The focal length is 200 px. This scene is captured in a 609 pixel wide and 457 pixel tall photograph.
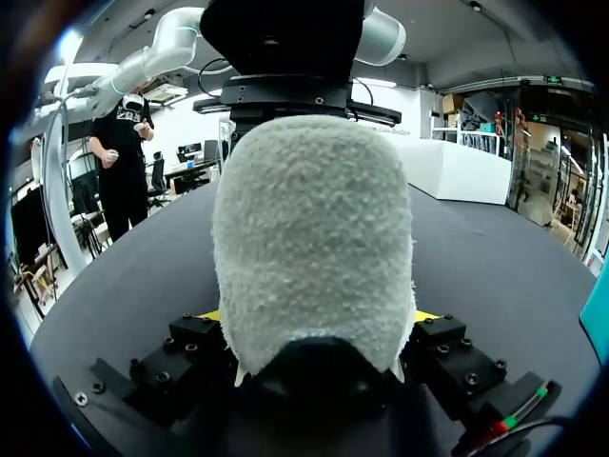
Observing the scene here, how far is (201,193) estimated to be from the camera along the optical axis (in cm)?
49.4

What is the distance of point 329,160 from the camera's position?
0.183 feet

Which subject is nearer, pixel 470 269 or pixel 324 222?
pixel 324 222

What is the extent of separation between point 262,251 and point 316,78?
0.10 metres

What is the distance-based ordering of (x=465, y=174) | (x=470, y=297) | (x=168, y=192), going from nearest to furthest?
1. (x=470, y=297)
2. (x=465, y=174)
3. (x=168, y=192)

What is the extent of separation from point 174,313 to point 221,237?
125 millimetres

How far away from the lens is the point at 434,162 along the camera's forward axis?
0.40 metres

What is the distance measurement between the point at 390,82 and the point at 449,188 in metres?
4.88

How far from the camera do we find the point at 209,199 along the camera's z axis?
0.43 metres

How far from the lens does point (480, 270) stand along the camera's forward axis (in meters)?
0.17

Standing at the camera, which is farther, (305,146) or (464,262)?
(464,262)

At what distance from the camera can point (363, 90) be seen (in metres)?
3.62

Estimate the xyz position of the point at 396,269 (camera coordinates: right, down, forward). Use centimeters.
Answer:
(2.5, 1.2, 6.1)

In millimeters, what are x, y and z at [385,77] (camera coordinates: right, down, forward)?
(1581, -3690, 3443)

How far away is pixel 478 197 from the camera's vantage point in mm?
408

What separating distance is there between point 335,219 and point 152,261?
0.839 ft

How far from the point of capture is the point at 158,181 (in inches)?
106.81

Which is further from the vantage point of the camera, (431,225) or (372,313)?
(431,225)

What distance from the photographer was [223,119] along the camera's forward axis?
1.55 m

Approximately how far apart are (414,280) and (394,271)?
128mm

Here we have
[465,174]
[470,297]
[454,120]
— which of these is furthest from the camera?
[454,120]

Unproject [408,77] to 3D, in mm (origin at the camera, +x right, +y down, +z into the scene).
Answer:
(2184, -3804, 3371)

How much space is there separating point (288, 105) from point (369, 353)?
131 millimetres
